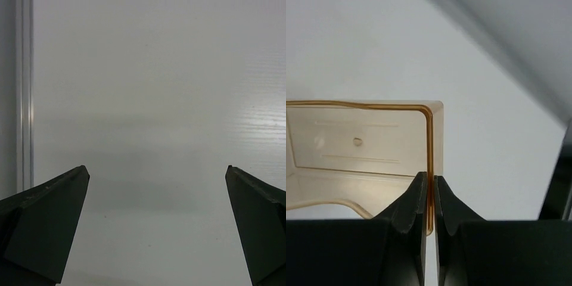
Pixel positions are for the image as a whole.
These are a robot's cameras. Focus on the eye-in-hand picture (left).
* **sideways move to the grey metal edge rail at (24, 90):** left 19 cm
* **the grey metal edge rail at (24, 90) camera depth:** 33 cm
